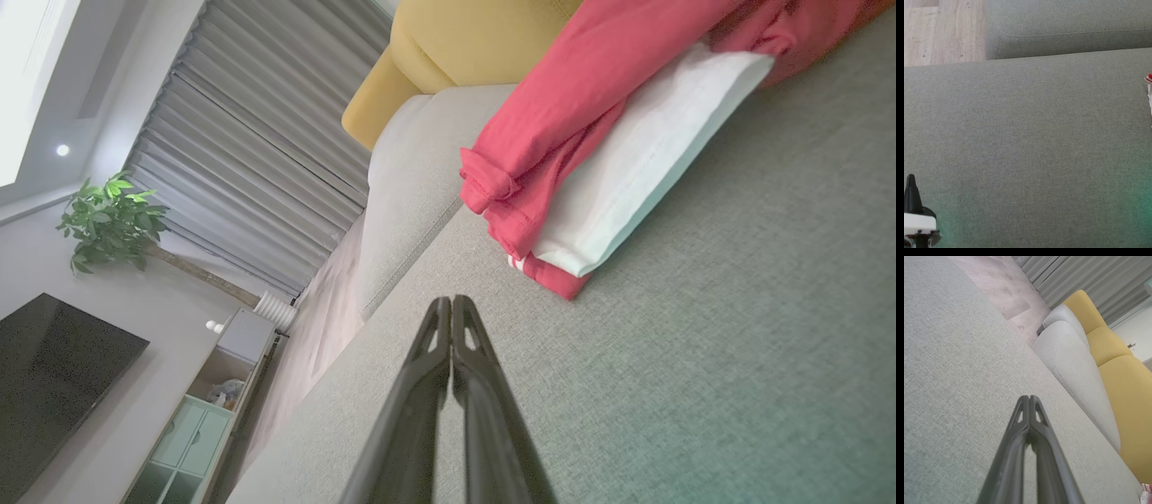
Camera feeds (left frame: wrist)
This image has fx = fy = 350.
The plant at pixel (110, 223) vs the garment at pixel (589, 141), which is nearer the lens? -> The garment, by the look of it.
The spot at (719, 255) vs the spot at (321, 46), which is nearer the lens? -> The spot at (719, 255), by the look of it.
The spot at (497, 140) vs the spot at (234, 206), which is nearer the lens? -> The spot at (497, 140), by the look of it.
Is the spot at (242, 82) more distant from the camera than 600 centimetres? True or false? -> False
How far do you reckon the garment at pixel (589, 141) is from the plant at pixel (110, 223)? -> They're about 359 centimetres apart.
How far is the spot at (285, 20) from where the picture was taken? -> Close to 287 centimetres.
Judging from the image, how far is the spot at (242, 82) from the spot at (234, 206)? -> It comes to 117 centimetres.
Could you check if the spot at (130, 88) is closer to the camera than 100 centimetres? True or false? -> False
